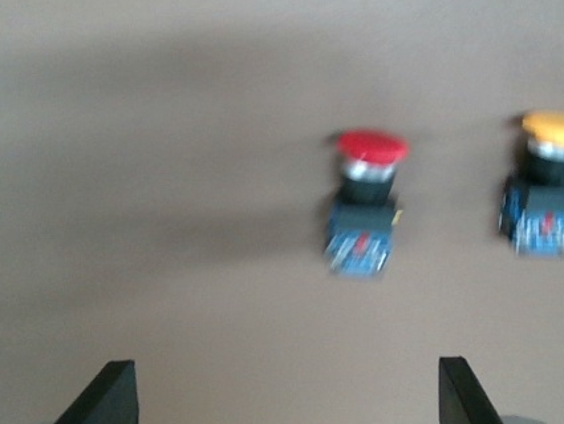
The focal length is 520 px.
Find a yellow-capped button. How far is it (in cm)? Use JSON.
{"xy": [555, 128], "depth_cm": 27.6}
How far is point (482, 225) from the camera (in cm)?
31.7
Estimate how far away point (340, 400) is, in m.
0.351
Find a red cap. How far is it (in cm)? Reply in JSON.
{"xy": [376, 148], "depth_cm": 27.7}
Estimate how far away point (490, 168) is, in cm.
30.6
